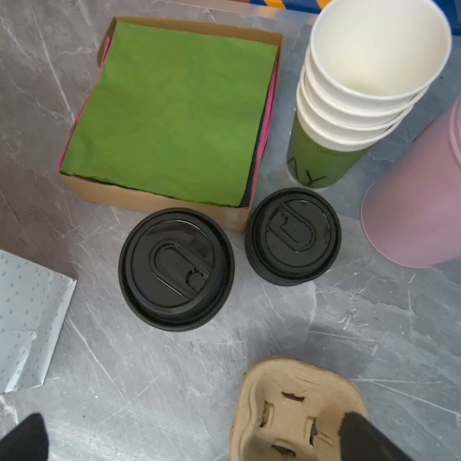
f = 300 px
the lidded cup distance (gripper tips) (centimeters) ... 13
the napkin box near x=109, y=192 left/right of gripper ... left
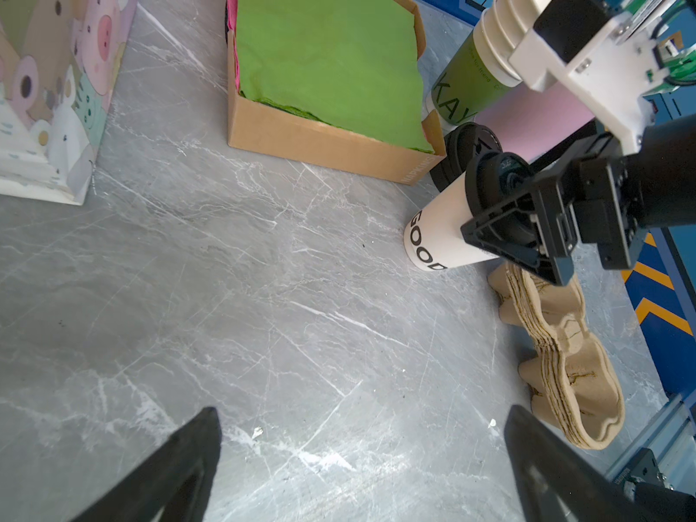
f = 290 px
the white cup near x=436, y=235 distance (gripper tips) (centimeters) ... 21
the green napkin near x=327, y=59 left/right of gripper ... left
